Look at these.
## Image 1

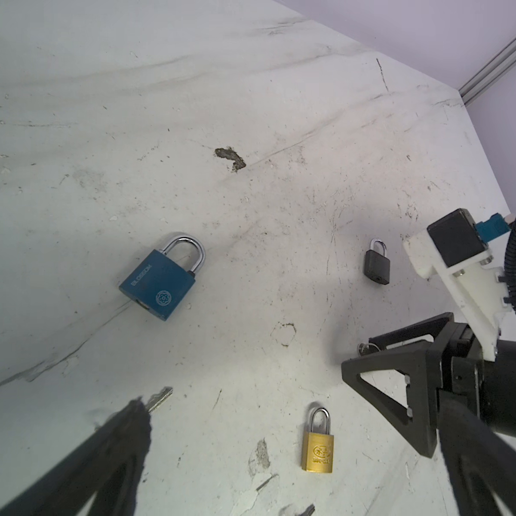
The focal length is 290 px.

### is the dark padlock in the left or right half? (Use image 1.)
left

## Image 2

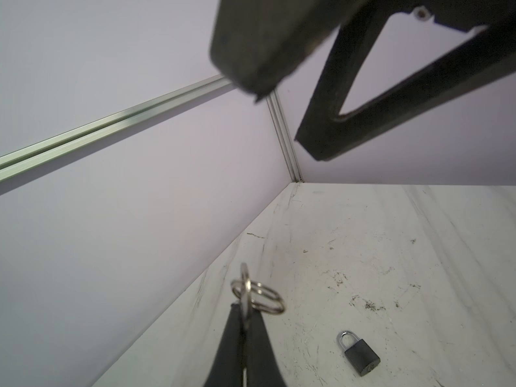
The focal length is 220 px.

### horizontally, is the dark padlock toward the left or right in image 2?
right

